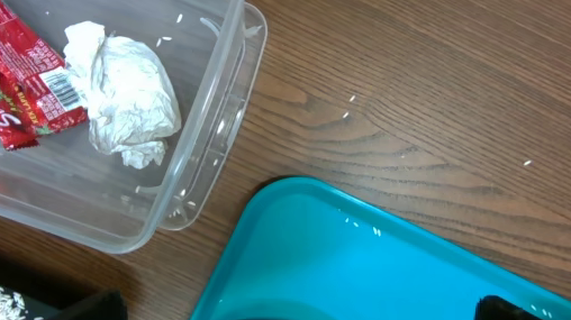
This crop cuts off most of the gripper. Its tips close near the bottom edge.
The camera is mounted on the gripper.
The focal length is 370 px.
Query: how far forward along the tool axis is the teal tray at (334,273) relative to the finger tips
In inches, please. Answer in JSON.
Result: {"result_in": 6.7}
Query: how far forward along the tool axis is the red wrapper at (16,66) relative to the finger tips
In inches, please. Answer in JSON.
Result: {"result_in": 7.0}
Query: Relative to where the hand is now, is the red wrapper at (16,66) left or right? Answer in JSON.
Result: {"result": "left"}
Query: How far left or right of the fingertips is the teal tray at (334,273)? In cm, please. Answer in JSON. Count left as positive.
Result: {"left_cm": -2.8}
